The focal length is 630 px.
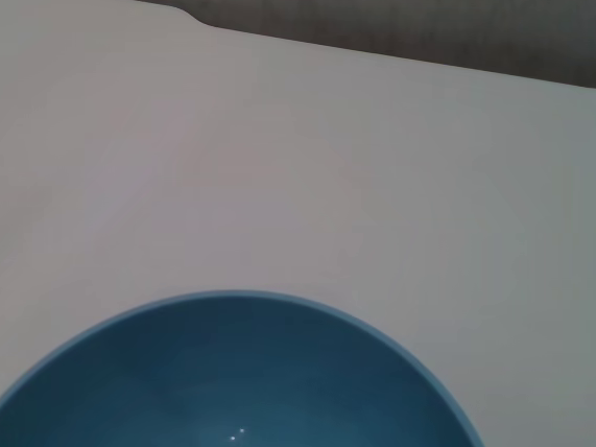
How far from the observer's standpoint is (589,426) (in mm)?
274

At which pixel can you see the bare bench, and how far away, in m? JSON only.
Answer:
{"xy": [263, 153], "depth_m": 0.408}

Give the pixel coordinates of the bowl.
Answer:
(223, 383)

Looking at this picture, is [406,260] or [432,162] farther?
[432,162]

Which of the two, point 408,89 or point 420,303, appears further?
point 408,89

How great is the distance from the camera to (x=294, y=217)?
1.196 feet

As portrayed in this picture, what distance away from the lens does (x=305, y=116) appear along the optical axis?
17.19 inches

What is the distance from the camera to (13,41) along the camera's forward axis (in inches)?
20.52

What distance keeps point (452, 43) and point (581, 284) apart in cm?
25.0

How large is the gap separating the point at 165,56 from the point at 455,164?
245 millimetres

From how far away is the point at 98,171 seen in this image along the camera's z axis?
39.8 centimetres

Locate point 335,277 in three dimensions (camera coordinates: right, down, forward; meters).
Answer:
(0.020, 0.028, 0.332)

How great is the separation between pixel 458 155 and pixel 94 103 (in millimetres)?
256

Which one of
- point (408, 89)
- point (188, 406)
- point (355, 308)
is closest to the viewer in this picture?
point (188, 406)

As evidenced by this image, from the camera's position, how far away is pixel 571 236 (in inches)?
13.81

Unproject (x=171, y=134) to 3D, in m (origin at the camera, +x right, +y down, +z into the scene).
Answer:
(-0.085, -0.060, 0.425)

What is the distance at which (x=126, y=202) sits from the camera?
37.8 centimetres

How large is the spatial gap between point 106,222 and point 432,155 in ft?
0.670

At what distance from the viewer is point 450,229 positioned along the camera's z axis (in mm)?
357
